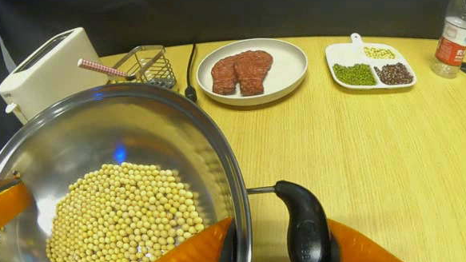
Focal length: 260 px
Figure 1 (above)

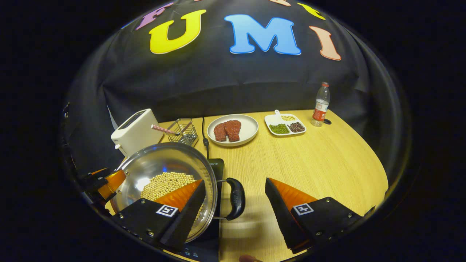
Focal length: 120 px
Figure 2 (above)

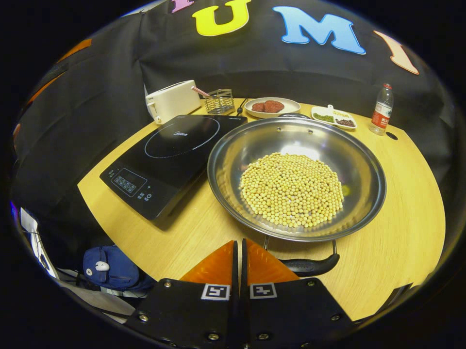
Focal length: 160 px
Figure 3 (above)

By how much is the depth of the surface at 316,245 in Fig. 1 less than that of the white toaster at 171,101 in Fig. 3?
402 mm
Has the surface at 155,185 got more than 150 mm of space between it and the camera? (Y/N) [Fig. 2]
Y
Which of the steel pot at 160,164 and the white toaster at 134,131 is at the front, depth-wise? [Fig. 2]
the steel pot
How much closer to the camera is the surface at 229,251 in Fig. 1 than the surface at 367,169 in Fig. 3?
92 mm
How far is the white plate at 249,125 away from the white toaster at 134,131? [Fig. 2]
approx. 461 mm
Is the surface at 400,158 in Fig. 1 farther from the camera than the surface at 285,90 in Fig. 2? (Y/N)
N
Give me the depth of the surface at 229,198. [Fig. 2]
approx. 258 mm
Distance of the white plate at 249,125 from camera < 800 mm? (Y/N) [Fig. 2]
Y
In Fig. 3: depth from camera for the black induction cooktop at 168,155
approx. 296 mm
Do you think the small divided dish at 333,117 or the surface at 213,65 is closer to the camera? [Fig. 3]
the small divided dish at 333,117
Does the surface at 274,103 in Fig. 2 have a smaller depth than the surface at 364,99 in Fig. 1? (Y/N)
N
